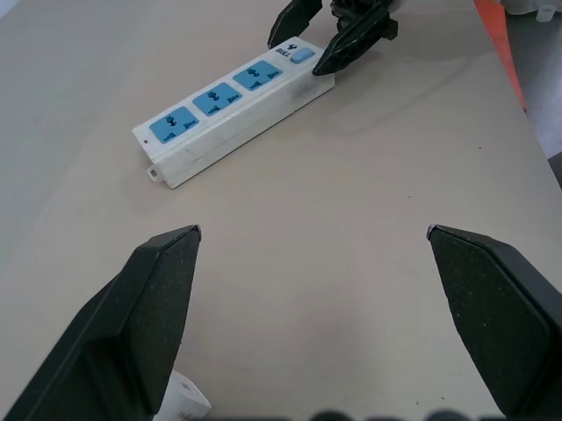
Q1. If you edit the photo so the blue switch at pixel <305, 53> and the white charger at pixel <215, 120> trade places, would the blue switch at pixel <305, 53> then be on the left or right of the white charger at pixel <215, 120>?
A1. left

Q2. Going sideways from the right border of the picture to the blue switch at pixel <305, 53>, would the path cross the white charger at pixel <215, 120>'s horizontal position?
A2. no

